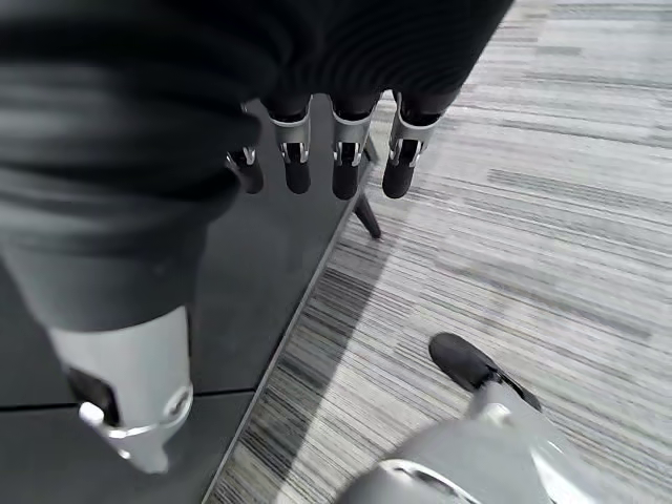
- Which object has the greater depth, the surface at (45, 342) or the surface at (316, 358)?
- the surface at (316, 358)
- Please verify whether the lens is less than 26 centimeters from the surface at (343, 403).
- no
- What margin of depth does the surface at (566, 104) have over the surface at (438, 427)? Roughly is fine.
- 47 centimeters
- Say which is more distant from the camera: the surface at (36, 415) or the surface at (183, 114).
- the surface at (36, 415)
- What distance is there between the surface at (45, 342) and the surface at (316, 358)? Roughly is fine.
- 51 centimeters
